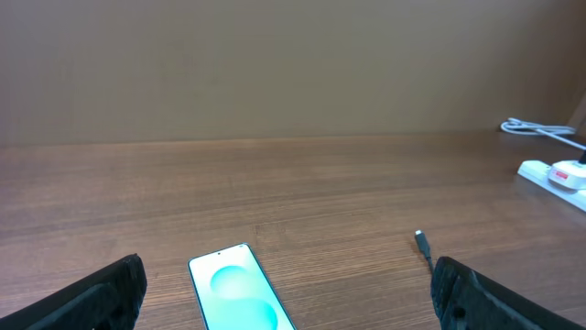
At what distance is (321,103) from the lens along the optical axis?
642 millimetres

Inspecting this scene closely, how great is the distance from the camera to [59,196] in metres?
0.412

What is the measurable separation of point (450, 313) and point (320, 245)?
0.933 feet

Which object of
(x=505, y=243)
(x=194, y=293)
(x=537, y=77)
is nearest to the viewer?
(x=194, y=293)

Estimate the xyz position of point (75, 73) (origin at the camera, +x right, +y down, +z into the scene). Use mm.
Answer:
(-372, -156, 500)

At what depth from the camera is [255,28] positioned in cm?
53.9

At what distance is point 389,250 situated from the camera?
1.198 ft

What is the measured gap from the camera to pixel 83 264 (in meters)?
0.312

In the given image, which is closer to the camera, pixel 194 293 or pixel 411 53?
pixel 194 293

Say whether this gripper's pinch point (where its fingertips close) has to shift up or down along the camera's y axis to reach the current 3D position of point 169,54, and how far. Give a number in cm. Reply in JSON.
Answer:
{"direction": "up", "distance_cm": 23.0}

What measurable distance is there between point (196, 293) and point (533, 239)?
1.448 feet

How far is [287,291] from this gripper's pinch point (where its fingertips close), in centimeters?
22.8

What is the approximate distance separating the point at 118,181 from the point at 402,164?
0.500 metres

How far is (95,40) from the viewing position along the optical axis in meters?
0.485

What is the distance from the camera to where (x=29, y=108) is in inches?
19.99

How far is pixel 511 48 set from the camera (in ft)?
2.282

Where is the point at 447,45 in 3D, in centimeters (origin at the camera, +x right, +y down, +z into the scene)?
(34.0, -26.6, 65.1)

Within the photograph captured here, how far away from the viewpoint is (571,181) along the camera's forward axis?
481 mm

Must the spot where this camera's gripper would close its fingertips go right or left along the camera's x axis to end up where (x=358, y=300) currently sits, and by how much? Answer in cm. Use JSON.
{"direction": "right", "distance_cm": 6.7}

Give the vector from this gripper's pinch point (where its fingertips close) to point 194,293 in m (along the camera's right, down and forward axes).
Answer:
(-0.097, 0.093, 0.196)

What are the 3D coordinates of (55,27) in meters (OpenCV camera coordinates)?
(-0.376, -0.219, 0.464)

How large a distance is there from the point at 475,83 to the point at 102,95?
0.815 metres

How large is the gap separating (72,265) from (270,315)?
219mm

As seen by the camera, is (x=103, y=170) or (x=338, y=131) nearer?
(x=103, y=170)

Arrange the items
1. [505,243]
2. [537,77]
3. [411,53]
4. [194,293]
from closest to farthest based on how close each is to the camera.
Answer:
[194,293] < [505,243] < [411,53] < [537,77]

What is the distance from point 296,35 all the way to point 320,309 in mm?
474

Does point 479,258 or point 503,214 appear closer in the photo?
point 479,258
